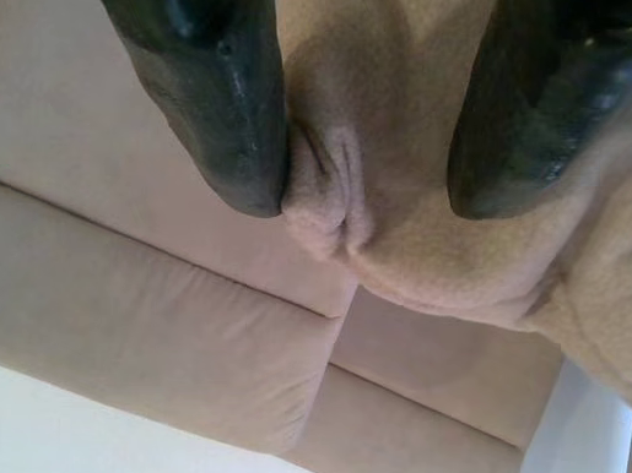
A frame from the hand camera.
Identify whichever of the surface at <366, 392> and the surface at <562, 303> lies farther from the camera.
=> surface at <366, 392>
Give me the depth of the surface at <266, 164>. (in cm) Number only.
=> 8.0
Give the depth of the surface at <319, 313> relative to the camera. (in cm) Number only.
=> 62.7
dist the surface at <366, 392> to the surface at <319, 313>? (in cm) Number only.
=> 33.3
Distance from camera: which is greater, the surface at <406, 112> or the surface at <531, 407>?
=> surface at <531, 407>
